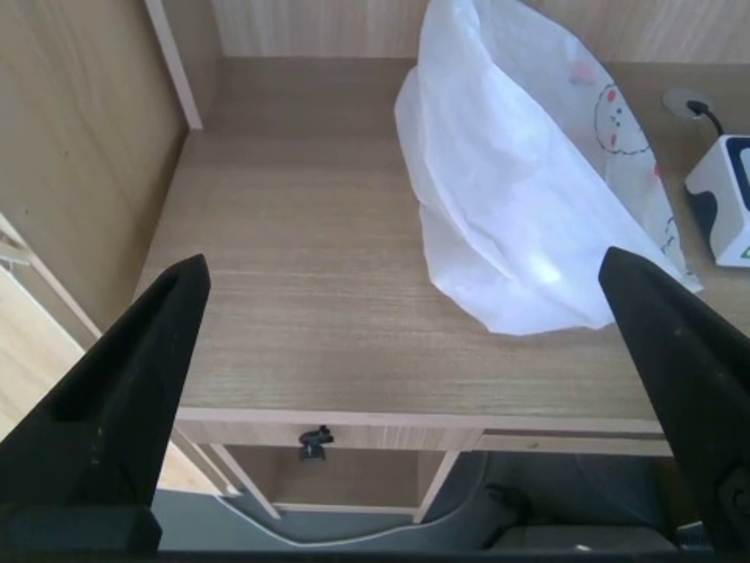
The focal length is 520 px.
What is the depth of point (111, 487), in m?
0.081
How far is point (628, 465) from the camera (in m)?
1.104
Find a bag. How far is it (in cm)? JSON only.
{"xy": [527, 147], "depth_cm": 39.1}
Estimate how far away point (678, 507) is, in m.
1.002
